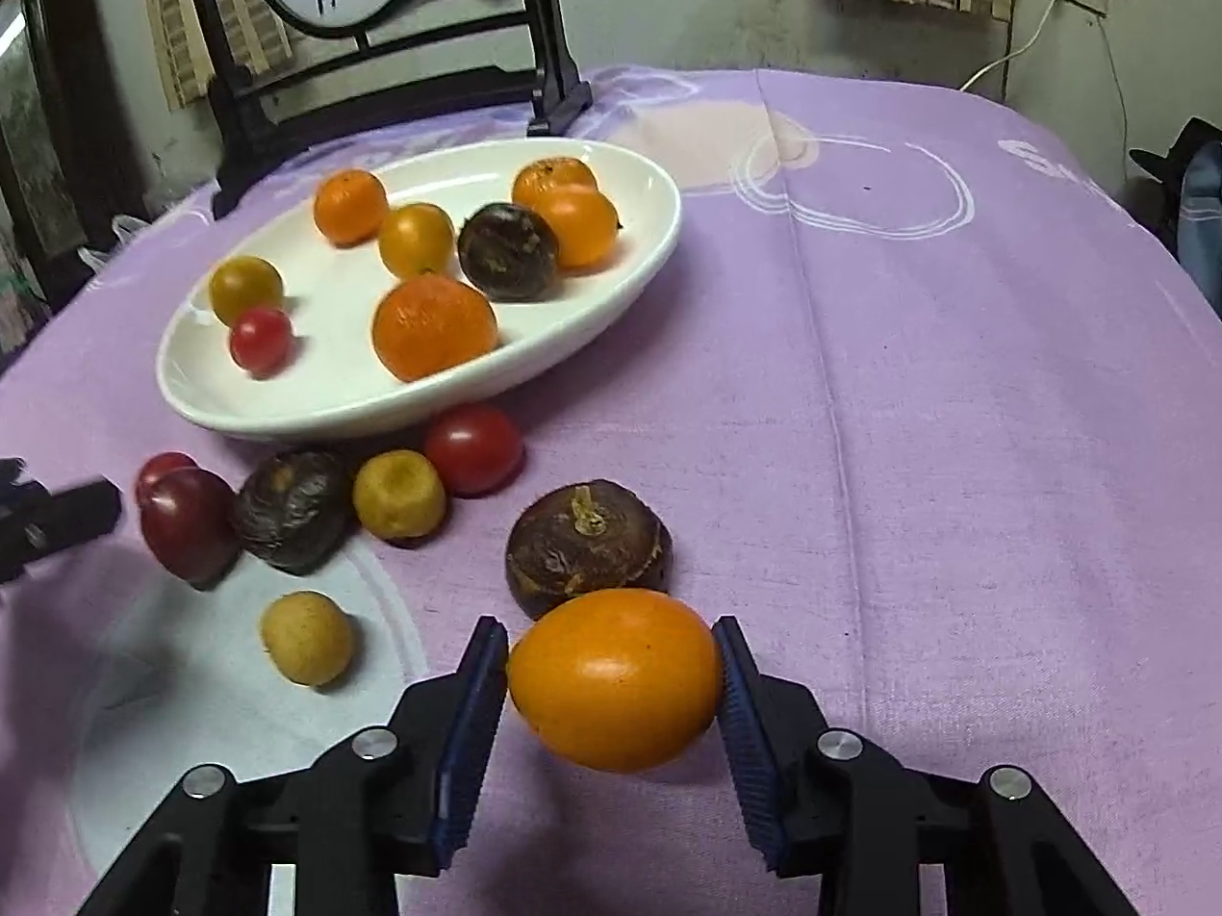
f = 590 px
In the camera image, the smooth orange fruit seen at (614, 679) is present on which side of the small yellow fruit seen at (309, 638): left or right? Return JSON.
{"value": "right"}

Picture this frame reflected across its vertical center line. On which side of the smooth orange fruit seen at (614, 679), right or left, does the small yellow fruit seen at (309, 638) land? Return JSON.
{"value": "right"}

